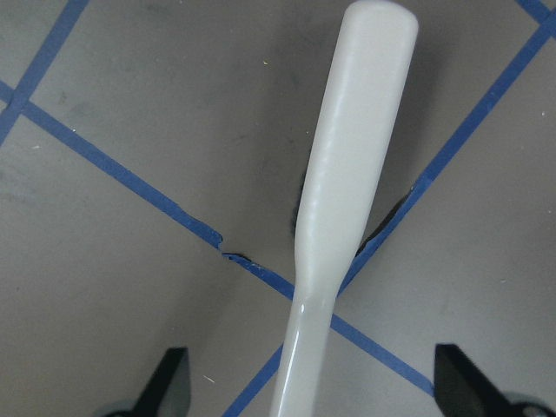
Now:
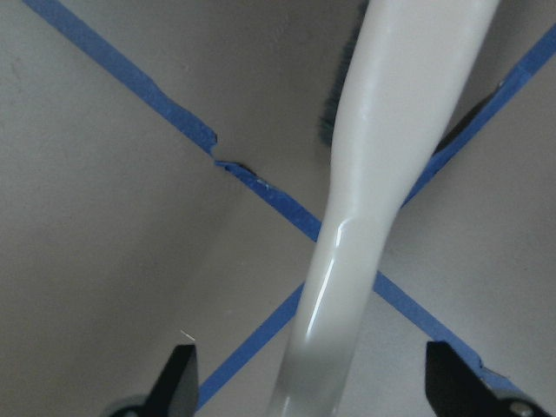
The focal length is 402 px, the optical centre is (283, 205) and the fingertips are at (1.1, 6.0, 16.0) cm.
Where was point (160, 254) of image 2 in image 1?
[186, 321]
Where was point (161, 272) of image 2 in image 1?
[187, 334]
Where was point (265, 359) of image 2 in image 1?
[267, 393]
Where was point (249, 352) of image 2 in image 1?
[255, 389]
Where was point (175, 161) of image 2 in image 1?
[194, 255]
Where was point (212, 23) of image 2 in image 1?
[214, 166]
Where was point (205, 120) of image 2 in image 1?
[214, 227]
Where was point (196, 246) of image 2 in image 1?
[212, 313]
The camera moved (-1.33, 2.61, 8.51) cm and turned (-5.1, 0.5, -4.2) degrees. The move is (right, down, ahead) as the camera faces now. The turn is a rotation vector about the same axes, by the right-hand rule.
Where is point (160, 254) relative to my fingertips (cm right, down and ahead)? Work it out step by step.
In image 1: (186, 321)
Lens distortion: small
Corrected for the turn = (186, 321) rotated by (5.1, -0.5, 4.2) degrees = (178, 276)
Disparity in y = 276 - 254 = 22 px
Pixels from centre = 276 - 205 = 71 px
Depth = (focal length * move down - pixels from centre * move ahead) / disparity = (402 * 2.61 - 71 * 8.51) / 22 = (1049.22 - 604.21) / 22 = 445.01 / 22 = 20.2 cm
Right of the camera = (x - centre x) * depth / focal length = (160 - 283) * 20.2 / 402 = -6.2 cm
Down from the camera = (y - centre y) * depth / focal length = (254 - 205) * 20.2 / 402 = 2.5 cm
From the fingertips = (right, down, depth) - fingertips = (-6.2, 2.5, 20.2) - (1.1, 6.0, 16.0) = (-7.3, -3.5, 4.2) cm
Between the fingers? no
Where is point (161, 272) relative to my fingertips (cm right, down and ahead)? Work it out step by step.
In image 1: (187, 334)
Lens distortion: small
Corrected for the turn = (187, 334) rotated by (5.1, -0.5, 4.2) degrees = (178, 289)
Disparity in x = 178 - 161 = 17 px
Pixels from centre = 178 - 283 = -105 px
Depth = (focal length * move right - pixels from centre * move ahead) / disparity = (402 * (-1.33) - (-105) * 8.51) / 17 = (-534.66 - (-893.55)) / 17 = 358.89 / 17 = 21.1 cm
Right of the camera = (x - centre x) * depth / focal length = (161 - 283) * 21.1 / 402 = -6.4 cm
Down from the camera = (y - centre y) * depth / focal length = (272 - 205) * 21.1 / 402 = 3.5 cm
From the fingertips = (right, down, depth) - fingertips = (-6.4, 3.5, 21.1) - (1.1, 6.0, 16.0) = (-7.5, -2.5, 5.1) cm
Between the fingers? no
